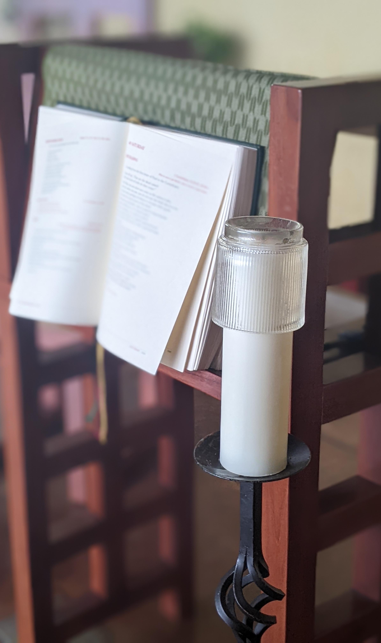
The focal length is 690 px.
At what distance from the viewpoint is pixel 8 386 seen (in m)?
1.21

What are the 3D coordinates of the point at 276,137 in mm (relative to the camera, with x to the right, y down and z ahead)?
(77, -165, 622)

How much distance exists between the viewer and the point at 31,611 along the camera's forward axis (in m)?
1.30

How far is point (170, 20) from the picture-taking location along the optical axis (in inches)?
82.1

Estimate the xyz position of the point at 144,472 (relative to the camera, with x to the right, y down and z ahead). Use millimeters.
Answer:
(-144, 470, 2164)

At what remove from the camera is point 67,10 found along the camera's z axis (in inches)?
100

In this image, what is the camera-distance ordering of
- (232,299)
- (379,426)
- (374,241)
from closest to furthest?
(232,299), (374,241), (379,426)

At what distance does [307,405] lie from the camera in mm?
684

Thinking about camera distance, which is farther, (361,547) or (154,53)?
(154,53)

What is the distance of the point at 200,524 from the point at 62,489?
628 millimetres

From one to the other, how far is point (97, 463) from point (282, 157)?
96 centimetres

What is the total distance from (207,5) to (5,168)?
1.06m

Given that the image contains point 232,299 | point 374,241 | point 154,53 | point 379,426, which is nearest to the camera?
point 232,299

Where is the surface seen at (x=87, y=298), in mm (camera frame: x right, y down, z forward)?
(-138, -31, 936)

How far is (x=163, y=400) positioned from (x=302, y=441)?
0.85 metres

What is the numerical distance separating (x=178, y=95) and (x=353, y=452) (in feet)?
1.59

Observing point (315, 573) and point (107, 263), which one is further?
point (107, 263)

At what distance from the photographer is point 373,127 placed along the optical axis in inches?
37.4

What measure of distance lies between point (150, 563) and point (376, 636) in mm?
786

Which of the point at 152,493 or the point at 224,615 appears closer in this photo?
the point at 224,615

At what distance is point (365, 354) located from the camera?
81 cm

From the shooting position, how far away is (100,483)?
1439 millimetres

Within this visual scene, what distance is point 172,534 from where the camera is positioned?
1.58 metres
